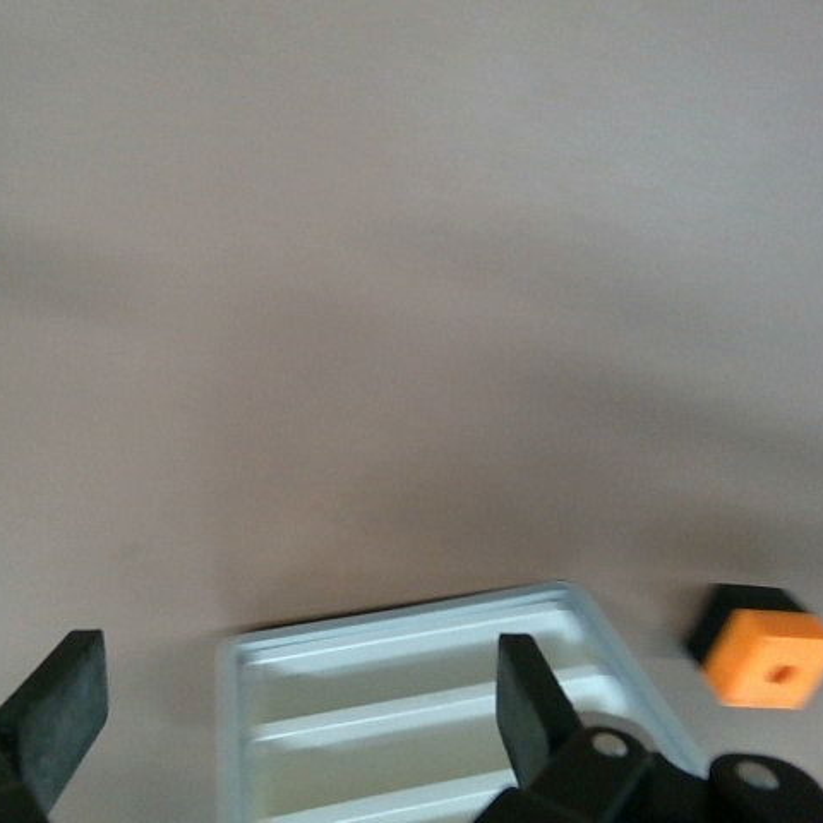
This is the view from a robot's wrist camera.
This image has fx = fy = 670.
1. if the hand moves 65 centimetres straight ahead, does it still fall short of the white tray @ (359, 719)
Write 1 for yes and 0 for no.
0
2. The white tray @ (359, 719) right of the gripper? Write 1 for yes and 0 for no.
1
